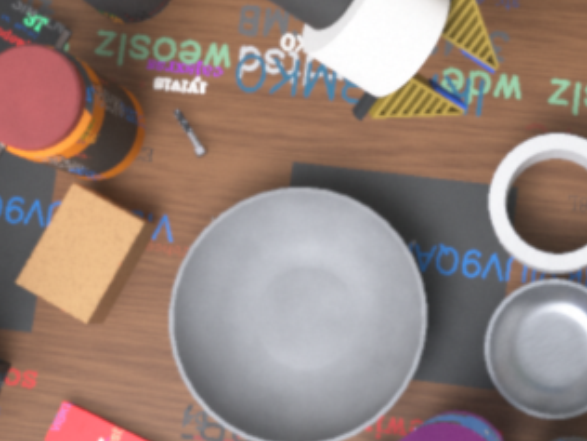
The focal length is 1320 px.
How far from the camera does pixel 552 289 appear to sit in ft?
3.135

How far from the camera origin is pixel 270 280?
3.290 feet

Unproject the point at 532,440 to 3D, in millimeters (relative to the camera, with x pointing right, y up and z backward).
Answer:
(175, -161, -962)

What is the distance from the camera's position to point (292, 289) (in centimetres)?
99.9

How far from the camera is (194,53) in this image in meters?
1.034

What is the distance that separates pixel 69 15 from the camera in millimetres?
1054

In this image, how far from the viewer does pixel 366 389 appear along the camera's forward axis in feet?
3.178

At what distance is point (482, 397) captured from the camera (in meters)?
0.971

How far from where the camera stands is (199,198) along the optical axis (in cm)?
102.2

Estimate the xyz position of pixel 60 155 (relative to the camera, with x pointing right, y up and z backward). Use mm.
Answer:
(-157, 44, -919)

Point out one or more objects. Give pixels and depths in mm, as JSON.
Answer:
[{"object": "bowl", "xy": [554, 348], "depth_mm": 961}]
